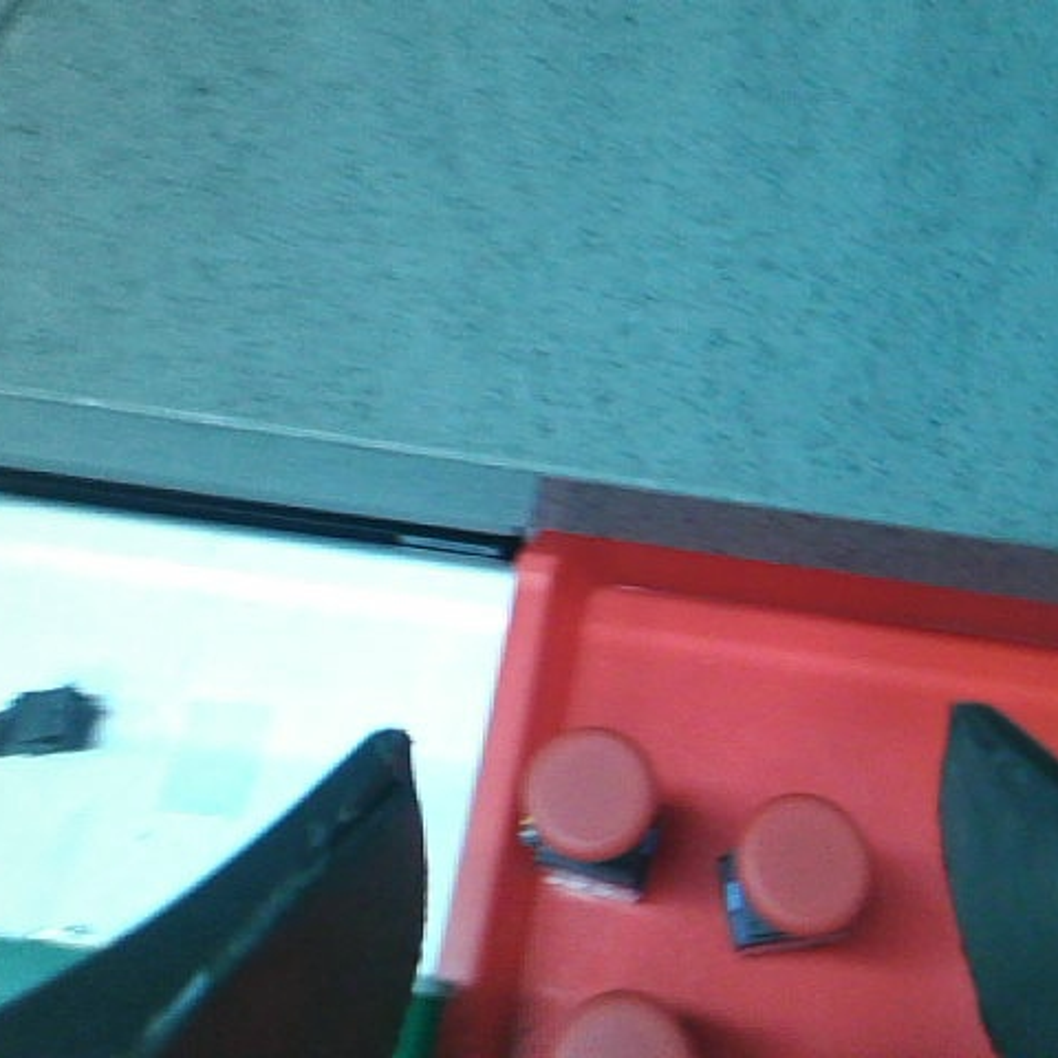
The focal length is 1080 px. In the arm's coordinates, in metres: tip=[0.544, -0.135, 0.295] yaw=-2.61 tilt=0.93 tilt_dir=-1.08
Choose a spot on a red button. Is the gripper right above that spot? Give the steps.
Red button: at (594, 799)
Spot straight below the gripper: (662, 1038)
Error right in the picture: about -0.018 m
Error up in the picture: about 0.060 m
Picture right, in the arm's axes = (cos(yaw), sin(yaw)) = (cos(-2.61), sin(-2.61)) = (-0.862, -0.507)
Picture up, in the arm's axes = (-sin(yaw), cos(yaw)) = (0.507, -0.862)
Move = error right * picture right + error up * picture up = -0.018 * (-0.862, -0.507) + 0.060 * (0.507, -0.862) = (0.046, -0.043) m
New position = tip + move = (0.544, -0.135) + (0.046, -0.043) = (0.590, -0.178) m
Distance to move = sqrt(0.046^2 + (-0.043)^2) = 0.063 m
Lined up (within 0.02 m)? 0.063 >= 0.02, so no
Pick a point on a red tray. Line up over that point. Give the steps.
Red tray: at (759, 677)
Spot straight below the gripper: (662, 1038)
Error right in the picture: about 0.040 m
Error up in the picture: about 0.129 m
Picture right, in the arm's axes = (cos(yaw), sin(yaw)) = (cos(-2.61), sin(-2.61)) = (-0.862, -0.507)
Picture up, in the arm's axes = (-sin(yaw), cos(yaw)) = (0.507, -0.862)
Move = error right * picture right + error up * picture up = 0.040 * (-0.862, -0.507) + 0.129 * (0.507, -0.862) = (0.031, -0.131) m
New position = tip + move = (0.544, -0.135) + (0.031, -0.131) = (0.575, -0.266) m
Distance to move = sqrt(0.031^2 + (-0.131)^2) = 0.135 m
Lined up before moving (within 0.02 m)? 0.135 >= 0.02, so no
